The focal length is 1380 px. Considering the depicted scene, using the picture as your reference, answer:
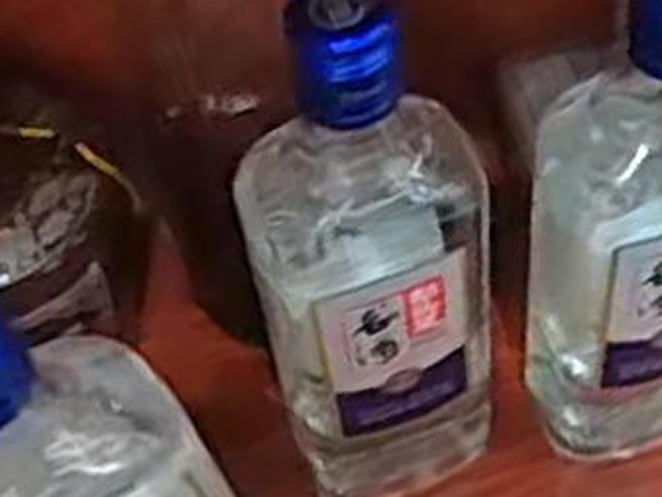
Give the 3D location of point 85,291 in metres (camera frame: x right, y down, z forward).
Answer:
(-0.084, 0.015, 0.502)

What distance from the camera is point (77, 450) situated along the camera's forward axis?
362mm

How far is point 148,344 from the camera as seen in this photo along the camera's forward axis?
0.57 metres

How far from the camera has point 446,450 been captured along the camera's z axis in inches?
21.41

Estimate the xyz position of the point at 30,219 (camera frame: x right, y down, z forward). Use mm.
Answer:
(-99, -10, 481)

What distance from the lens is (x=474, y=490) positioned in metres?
0.54

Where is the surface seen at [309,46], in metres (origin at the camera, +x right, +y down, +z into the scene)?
(-0.005, -0.054, 0.370)

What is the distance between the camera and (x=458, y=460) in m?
0.55

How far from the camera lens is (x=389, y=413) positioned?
480 mm

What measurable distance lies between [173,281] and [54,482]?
8.39 inches

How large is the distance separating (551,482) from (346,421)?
0.11 m

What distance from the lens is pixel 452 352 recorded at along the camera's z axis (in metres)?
0.47

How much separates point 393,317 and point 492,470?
13.5 cm

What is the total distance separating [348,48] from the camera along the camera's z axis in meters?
0.37

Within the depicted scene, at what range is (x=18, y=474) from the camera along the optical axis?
35.1 cm
